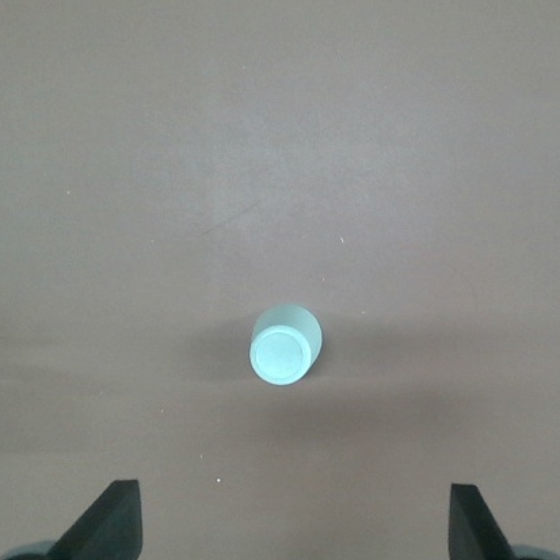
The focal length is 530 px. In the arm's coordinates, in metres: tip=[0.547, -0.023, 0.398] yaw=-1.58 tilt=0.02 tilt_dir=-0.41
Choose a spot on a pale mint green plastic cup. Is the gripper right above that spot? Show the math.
Pale mint green plastic cup: pixel (288, 336)
Spot straight below the gripper: (318, 327)
Gap right in the image ≈ -0.027 m
Gap up in the image ≈ 0.002 m
Image right, in the arm's axes = (cos(yaw), sin(yaw)) = (cos(-1.58), sin(-1.58)) = (-0.009, -1.000)
Image up, in the arm's axes = (-sin(yaw), cos(yaw)) = (1.000, -0.009)
Move = gap right × image right + gap up × image up = -0.027 × (-0.009, -1.000) + 0.002 × (1.000, -0.009) = (0.002, 0.027) m
Target = tip + move = (0.547, -0.023) + (0.002, 0.027) = (0.549, 0.004) m
Length of the move = √(0.002² + 0.027²) = 0.027 m
Lined up (within 0.02 m)? 0.027 ≥ 0.02, so no
